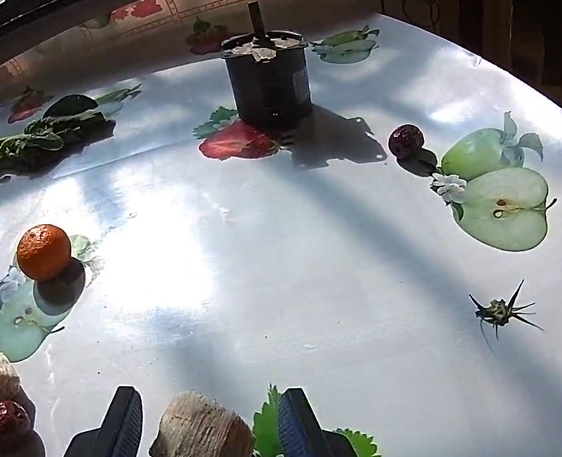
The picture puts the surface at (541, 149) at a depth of 19.5 cm.
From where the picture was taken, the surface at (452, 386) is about 13.4 cm away.
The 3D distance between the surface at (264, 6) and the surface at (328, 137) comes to 31.7 cm.
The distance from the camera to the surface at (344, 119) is 28.8 cm.
